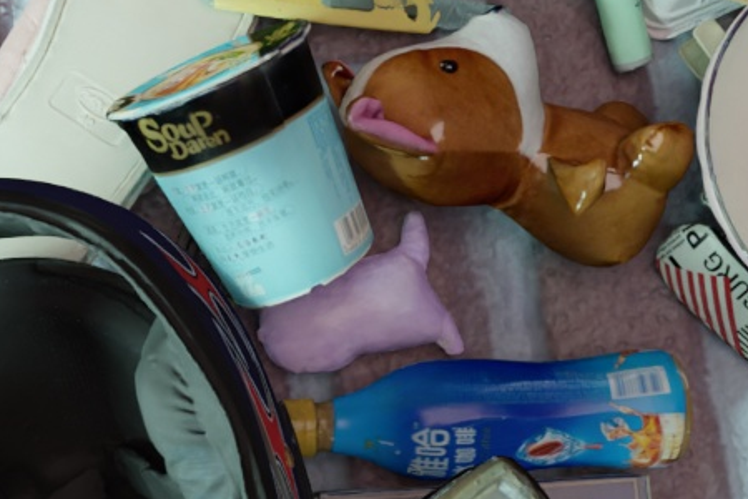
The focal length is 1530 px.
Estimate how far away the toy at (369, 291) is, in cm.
83.3
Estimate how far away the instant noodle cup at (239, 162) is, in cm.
77.0
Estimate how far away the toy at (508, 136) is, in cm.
82.9
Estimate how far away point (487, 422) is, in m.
0.788
